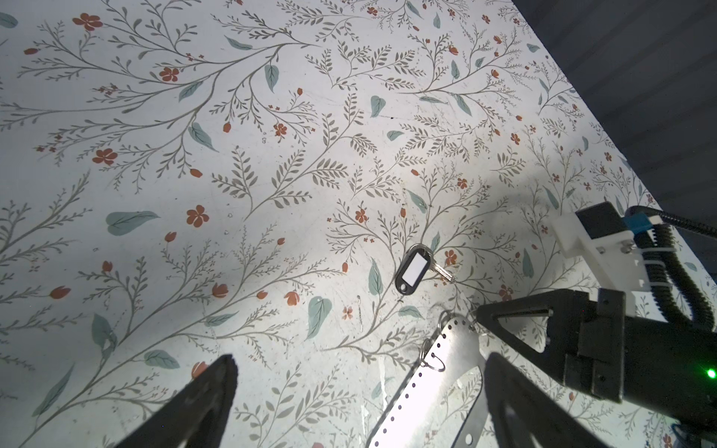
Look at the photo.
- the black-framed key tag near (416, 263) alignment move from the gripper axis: right: 6.1 cm; down: 5.9 cm
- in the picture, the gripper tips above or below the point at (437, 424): above
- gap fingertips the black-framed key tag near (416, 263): 17.0 cm
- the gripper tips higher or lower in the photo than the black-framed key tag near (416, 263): lower
